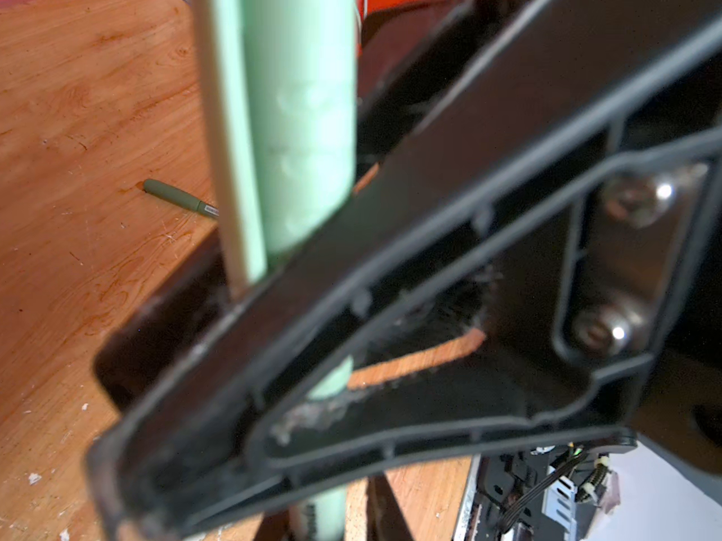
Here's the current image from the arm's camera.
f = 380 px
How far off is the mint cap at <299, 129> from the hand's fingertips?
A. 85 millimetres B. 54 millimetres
A
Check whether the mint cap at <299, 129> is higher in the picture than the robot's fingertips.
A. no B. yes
B
